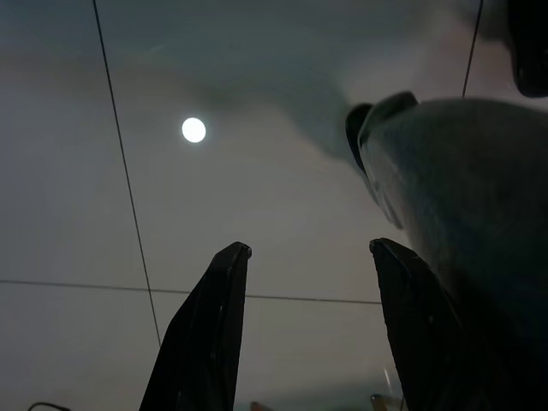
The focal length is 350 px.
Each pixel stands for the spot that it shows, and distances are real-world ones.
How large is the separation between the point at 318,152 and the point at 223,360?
0.53 meters

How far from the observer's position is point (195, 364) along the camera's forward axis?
0.07m

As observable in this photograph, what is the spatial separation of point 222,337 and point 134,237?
2.156ft

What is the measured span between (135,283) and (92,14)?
1.615ft

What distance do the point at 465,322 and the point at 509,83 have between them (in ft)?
1.93

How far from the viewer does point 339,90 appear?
1.769 feet

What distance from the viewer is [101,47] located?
0.55 meters

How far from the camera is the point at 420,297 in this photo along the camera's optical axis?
7.6 cm

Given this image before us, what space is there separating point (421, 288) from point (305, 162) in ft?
1.73

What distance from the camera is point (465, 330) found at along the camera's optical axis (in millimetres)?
67

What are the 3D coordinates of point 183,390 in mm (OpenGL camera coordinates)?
(-17, -34, -63)

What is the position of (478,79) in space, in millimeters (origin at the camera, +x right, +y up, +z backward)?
(303, 189, -522)

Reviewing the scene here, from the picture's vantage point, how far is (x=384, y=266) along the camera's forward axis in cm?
9.7

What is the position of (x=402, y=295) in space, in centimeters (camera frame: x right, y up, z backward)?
(3.0, -2.2, -8.4)

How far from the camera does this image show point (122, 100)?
577 millimetres

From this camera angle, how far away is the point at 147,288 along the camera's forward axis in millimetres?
720

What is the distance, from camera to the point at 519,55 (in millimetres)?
490
